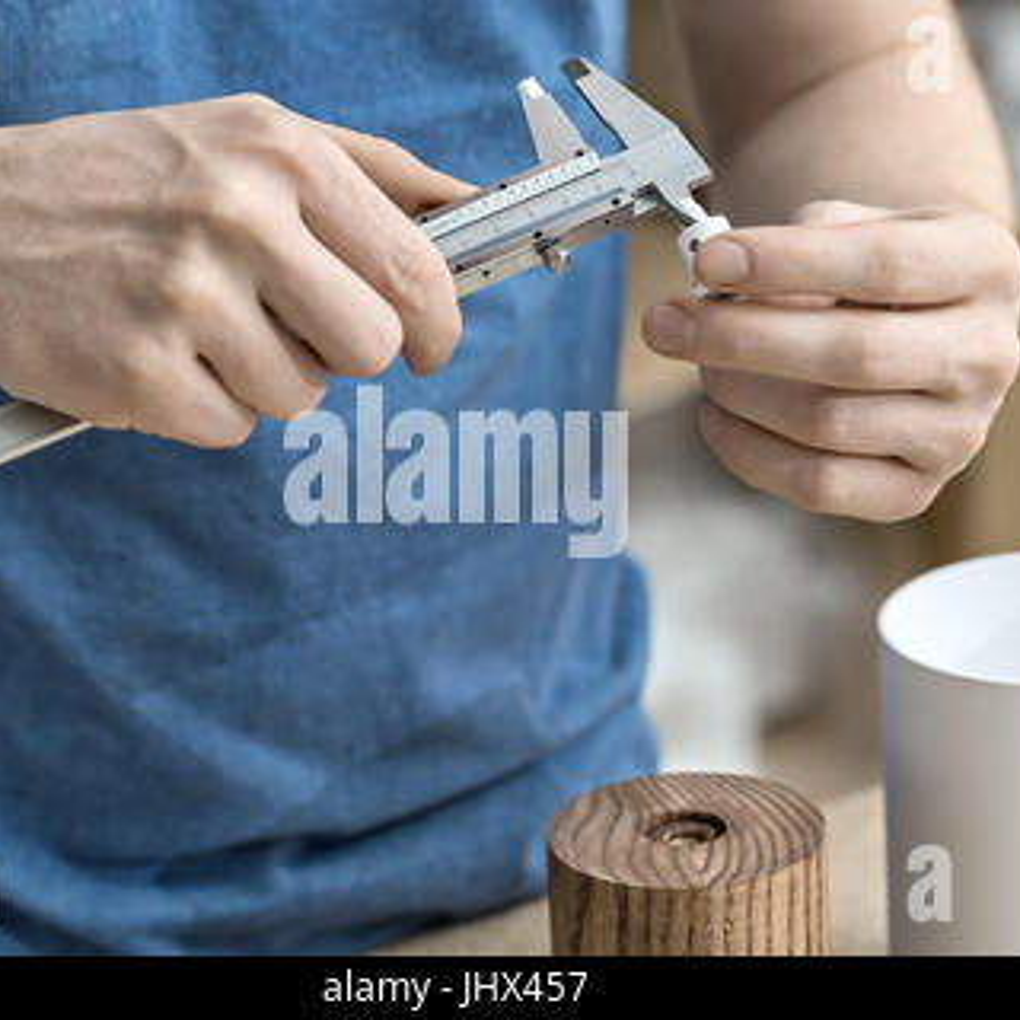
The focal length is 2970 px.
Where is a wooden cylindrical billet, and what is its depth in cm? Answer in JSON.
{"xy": [690, 871], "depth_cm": 72.8}
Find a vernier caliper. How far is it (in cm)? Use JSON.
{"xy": [457, 234], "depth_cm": 72.8}
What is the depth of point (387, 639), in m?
0.853
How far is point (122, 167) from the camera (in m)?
0.698
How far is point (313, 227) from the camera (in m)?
0.703
